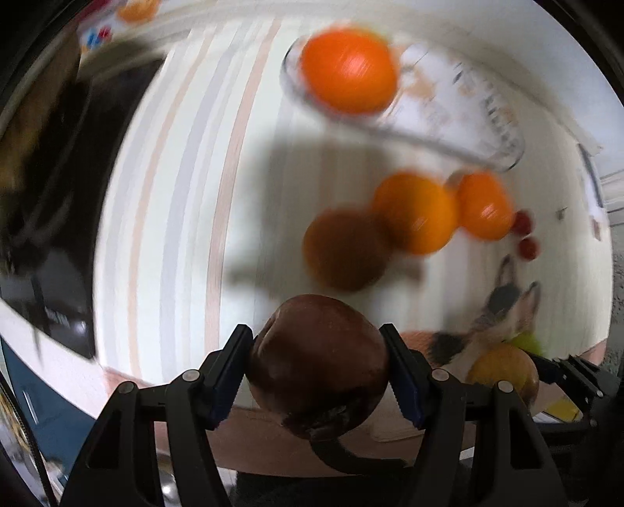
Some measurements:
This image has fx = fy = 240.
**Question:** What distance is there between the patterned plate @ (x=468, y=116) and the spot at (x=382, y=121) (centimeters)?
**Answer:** 12.4 centimeters.

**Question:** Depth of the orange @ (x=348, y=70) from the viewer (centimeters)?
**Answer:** 12.2 centimeters.

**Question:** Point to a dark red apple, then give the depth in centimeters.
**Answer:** (x=317, y=363), 7.4 centimeters

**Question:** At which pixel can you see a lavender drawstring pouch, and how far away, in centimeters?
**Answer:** No lavender drawstring pouch in view.

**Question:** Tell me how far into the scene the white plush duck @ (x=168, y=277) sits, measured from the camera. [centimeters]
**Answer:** Not in this picture.

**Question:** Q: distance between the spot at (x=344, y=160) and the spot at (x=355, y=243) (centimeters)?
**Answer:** 9.3 centimeters.

